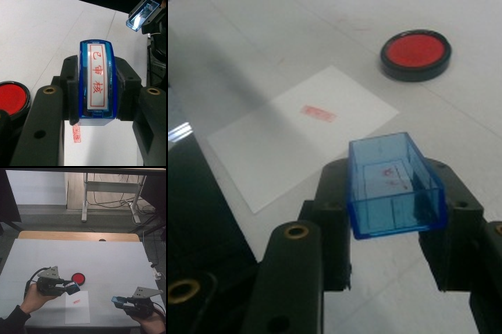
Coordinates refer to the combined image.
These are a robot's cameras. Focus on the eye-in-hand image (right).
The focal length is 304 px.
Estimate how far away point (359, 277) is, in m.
0.190
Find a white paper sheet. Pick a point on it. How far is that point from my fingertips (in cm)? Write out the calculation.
Where the fingertips would meet: at (380, 184), depth ≈ 11.2 cm
White paper sheet: at (299, 131), depth ≈ 27.2 cm
Forward = object depth − fingertip depth = 27.2 − 11.2 = 16.0 cm
Right of the fingertips ≈ -6.0 cm
Down from the fingertips ≈ -3.8 cm
Straight-line distance = √(forward² + right² + down²) = √(16.0² + (-6.0)² + (-3.8)²) = 17.5 cm
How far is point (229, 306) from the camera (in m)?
0.061
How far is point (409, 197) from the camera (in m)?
0.076
